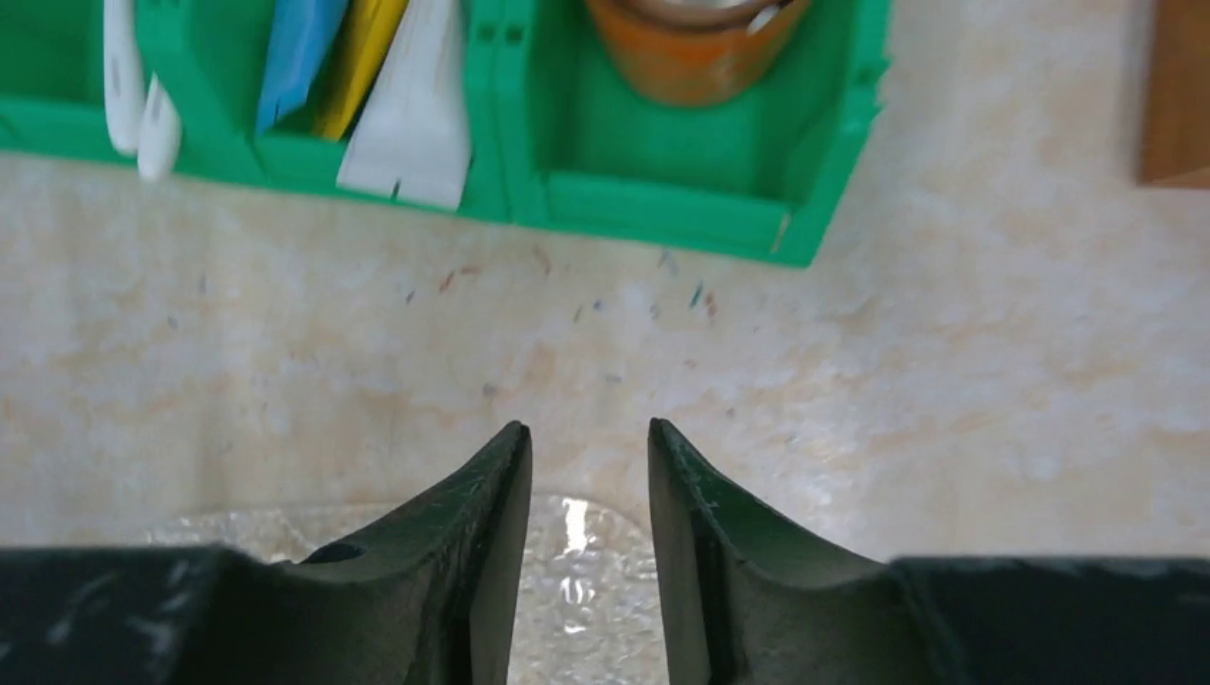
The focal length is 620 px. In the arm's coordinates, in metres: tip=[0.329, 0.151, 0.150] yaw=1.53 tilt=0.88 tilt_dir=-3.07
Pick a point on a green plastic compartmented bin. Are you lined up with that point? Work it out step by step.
Green plastic compartmented bin: pixel (719, 206)
Spot straight below the gripper: (631, 394)
Error right in the image ≈ 0.036 m
Error up in the image ≈ 0.074 m
Image right, in the arm's axes = (cos(yaw), sin(yaw)) = (cos(1.53), sin(1.53)) = (0.041, 0.999)
Image up, in the arm's axes = (-sin(yaw), cos(yaw)) = (-0.999, 0.041)
Move = error right · image right + error up · image up = 0.036 · (0.041, 0.999) + 0.074 · (-0.999, 0.041) = (-0.072, 0.039) m
New position = tip + move = (0.329, 0.151) + (-0.072, 0.039) = (0.257, 0.190) m
Length of the move = √((-0.072)² + 0.039²) = 0.082 m
Lined up (within 0.02 m)? 0.082 ≥ 0.02, so no
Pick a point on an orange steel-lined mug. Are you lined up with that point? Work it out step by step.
Orange steel-lined mug: pixel (691, 67)
Spot straight below the gripper: (631, 394)
Error right in the image ≈ 0.025 m
Error up in the image ≈ 0.117 m
Image right, in the arm's axes = (cos(yaw), sin(yaw)) = (cos(1.53), sin(1.53)) = (0.041, 0.999)
Image up, in the arm's axes = (-sin(yaw), cos(yaw)) = (-0.999, 0.041)
Move = error right · image right + error up · image up = 0.025 · (0.041, 0.999) + 0.117 · (-0.999, 0.041) = (-0.116, 0.030) m
New position = tip + move = (0.329, 0.151) + (-0.116, 0.030) = (0.213, 0.181) m
Length of the move = √((-0.116)² + 0.030²) = 0.120 m
Lined up (within 0.02 m)? 0.120 ≥ 0.02, so no
